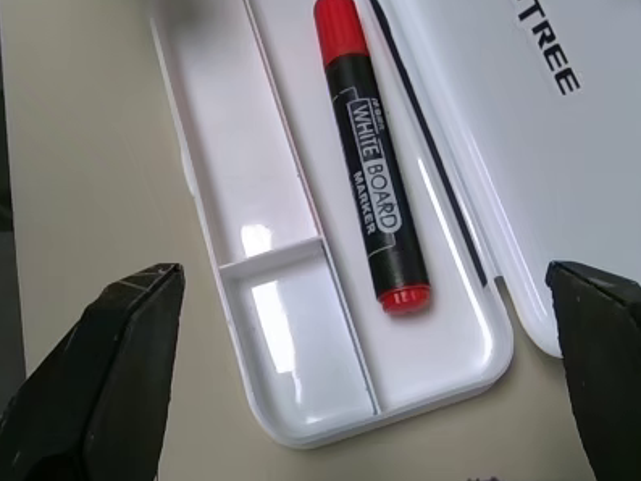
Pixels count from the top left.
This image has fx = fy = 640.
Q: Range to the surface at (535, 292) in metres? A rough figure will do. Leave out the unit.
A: 0.20
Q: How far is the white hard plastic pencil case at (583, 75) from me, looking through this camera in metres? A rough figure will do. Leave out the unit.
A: 0.18
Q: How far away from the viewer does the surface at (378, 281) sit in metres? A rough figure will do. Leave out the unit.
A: 0.21
